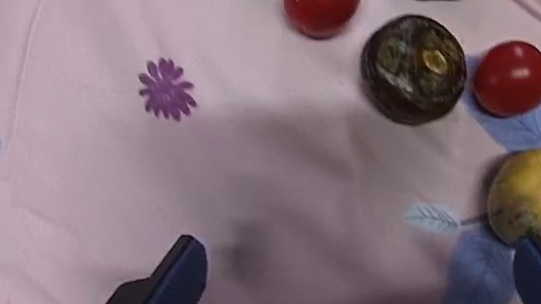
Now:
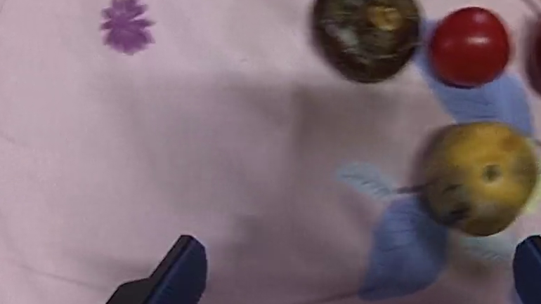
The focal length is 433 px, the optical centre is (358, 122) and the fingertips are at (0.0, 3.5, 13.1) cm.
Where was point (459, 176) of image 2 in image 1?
[523, 203]
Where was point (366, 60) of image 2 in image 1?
[422, 105]
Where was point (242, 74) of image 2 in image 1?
[297, 128]
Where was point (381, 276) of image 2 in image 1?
out of view
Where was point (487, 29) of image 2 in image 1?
[528, 62]
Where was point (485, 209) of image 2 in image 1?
out of view
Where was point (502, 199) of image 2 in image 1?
out of view
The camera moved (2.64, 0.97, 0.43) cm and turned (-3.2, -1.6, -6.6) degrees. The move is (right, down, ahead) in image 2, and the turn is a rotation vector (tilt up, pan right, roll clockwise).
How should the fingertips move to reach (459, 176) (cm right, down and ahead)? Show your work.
Match in image 1: (523, 203)
Lens distortion: too large to triangulate
Depth ~ 14.0 cm
Right of the camera = (x - centre x) * depth / focal length = (459 - 358) * 14.0 / 433 = 3.3 cm
Down from the camera = (y - centre y) * depth / focal length = (176 - 122) * 14.0 / 433 = 1.7 cm
From the fingertips = (right, down, depth) - fingertips = (3.3, 1.7, 14.0) - (0.0, 3.5, 13.1) = (3.3, -1.8, 0.9) cm
Is that point where the fingertips would close? maybe
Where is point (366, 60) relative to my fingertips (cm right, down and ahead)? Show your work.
Match in image 1: (422, 105)
Lens distortion: small
Corrected for the turn = (422, 105) rotated by (3.2, 1.6, 6.6) degrees = (438, 89)
Disparity in x = 438 - 366 = 72 px
Pixels from centre = 438 - 358 = 80 px
Depth = (focal length * move right - pixels from centre * move ahead) / disparity = (433 * 2.64 - 80 * 0.43) / 72 = (1143.12 - 34.4) / 72 = 1108.72 / 72 = 15.4 cm
Right of the camera = (x - centre x) * depth / focal length = (366 - 358) * 15.4 / 433 = 0.3 cm
Down from the camera = (y - centre y) * depth / focal length = (60 - 122) * 15.4 / 433 = -2.2 cm
From the fingertips = (right, down, depth) - fingertips = (0.3, -2.2, 15.4) - (0.0, 3.5, 13.1) = (0.3, -5.7, 2.3) cm
Is that point where the fingertips would close? no
